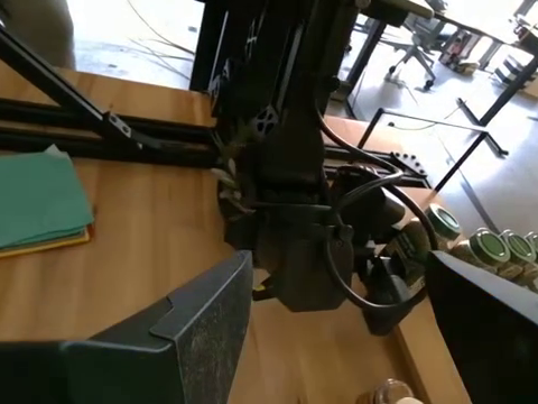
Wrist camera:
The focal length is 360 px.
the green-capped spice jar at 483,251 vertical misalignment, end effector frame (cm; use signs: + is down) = 13
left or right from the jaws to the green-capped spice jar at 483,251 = right
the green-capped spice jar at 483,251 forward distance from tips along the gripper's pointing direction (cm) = 25
